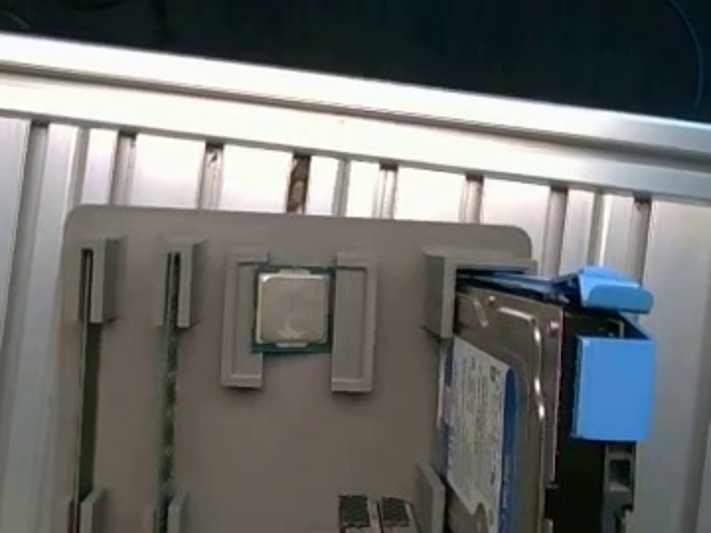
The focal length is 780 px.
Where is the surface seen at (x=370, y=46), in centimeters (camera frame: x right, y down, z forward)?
(2.2, -33.1, 115.9)

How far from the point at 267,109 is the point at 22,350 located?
0.510ft

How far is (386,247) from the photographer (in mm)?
351

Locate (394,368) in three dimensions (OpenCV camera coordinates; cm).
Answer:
(1.7, 4.5, 35.1)

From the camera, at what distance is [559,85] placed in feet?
3.877

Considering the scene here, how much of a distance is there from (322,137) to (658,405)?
200 millimetres

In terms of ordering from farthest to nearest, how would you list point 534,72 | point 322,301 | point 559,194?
point 534,72 > point 559,194 > point 322,301

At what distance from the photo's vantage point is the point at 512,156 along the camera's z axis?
36.1cm

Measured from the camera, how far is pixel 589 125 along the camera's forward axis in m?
0.362

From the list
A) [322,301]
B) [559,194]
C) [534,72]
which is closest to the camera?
[322,301]

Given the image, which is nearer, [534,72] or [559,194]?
[559,194]

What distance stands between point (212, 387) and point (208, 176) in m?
0.095

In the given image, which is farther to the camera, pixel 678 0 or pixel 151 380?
pixel 678 0

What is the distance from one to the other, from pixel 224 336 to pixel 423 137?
0.418ft

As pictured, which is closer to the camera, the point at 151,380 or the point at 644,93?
the point at 151,380

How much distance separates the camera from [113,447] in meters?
0.345

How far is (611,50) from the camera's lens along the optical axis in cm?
118.5

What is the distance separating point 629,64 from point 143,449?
1059mm

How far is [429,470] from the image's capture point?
343 mm

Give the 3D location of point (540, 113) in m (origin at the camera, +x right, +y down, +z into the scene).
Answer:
(0.085, -0.071, 0.359)

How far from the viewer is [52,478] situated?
35.1cm

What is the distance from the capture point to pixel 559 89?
1.182 meters

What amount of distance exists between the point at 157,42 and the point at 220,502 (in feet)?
3.067
